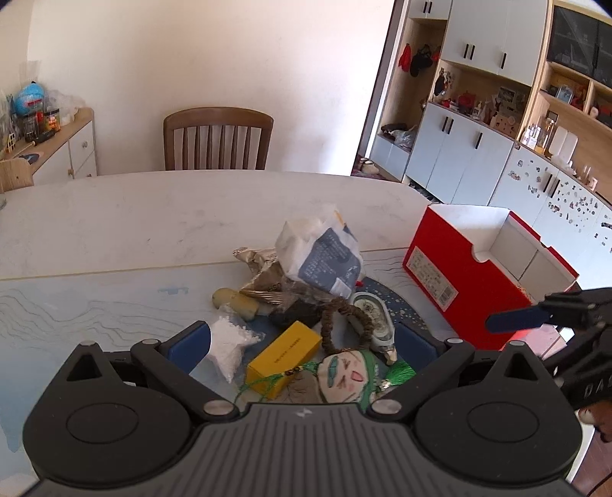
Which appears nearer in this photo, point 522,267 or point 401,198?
point 522,267

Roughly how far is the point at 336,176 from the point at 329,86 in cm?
76.1

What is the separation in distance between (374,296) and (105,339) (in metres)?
0.313

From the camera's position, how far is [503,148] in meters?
1.623

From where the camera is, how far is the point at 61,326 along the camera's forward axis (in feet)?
0.743

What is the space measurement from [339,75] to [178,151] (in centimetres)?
79.9

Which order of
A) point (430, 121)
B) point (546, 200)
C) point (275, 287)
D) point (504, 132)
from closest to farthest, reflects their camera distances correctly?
point (275, 287)
point (546, 200)
point (504, 132)
point (430, 121)

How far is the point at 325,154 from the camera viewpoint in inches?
54.62

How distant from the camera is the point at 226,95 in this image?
103.4 cm

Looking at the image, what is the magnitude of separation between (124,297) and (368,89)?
138.1 centimetres

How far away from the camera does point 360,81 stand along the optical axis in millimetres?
1179

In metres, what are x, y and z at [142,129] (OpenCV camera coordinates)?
(-0.673, -0.531, 0.986)

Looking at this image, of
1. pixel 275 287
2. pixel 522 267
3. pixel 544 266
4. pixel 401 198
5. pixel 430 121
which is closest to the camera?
pixel 275 287

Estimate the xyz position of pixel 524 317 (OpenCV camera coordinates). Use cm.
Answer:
(20.4, 5.7, 20.0)

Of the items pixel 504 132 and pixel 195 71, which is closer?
pixel 195 71

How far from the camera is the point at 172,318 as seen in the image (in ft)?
0.920

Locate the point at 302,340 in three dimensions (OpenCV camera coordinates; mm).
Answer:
(0, 78, 257)

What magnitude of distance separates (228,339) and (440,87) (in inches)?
112.68

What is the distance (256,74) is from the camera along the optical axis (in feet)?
3.339

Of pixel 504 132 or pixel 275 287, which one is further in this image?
pixel 504 132

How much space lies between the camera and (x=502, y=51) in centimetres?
134.2

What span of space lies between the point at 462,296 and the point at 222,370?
0.294 m

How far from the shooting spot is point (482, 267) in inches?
11.51
